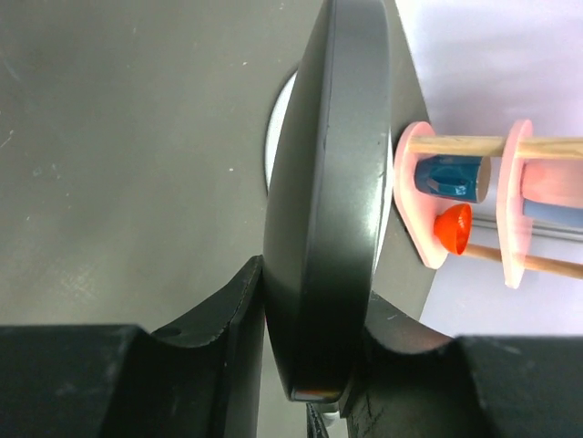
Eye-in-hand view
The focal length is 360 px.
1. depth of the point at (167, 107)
approximately 0.300 m
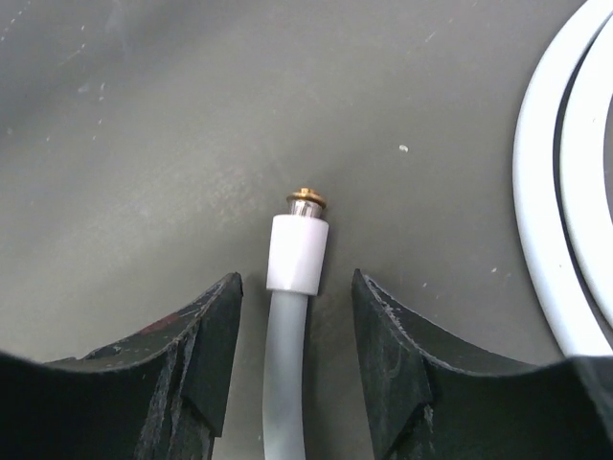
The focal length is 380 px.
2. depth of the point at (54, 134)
approximately 0.189 m
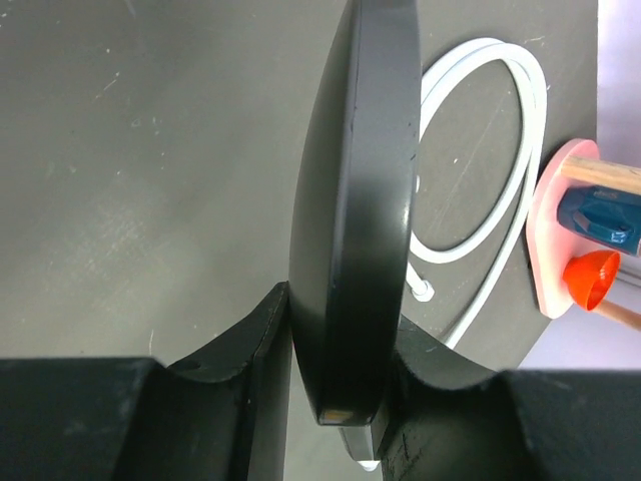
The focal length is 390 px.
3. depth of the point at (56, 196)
approximately 0.221 m
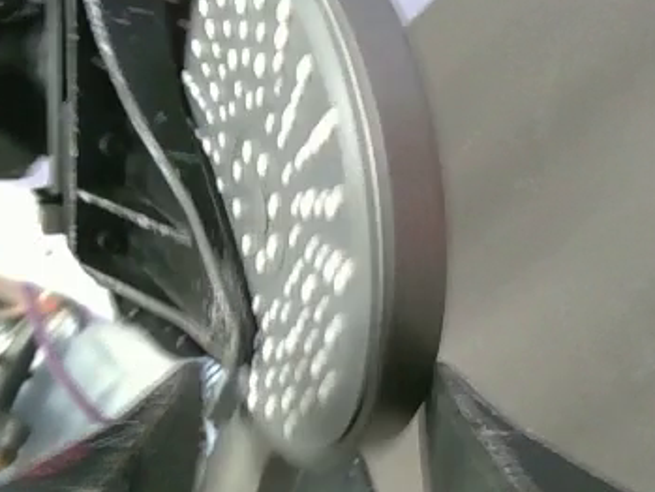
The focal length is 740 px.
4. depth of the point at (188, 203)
approximately 0.179 m
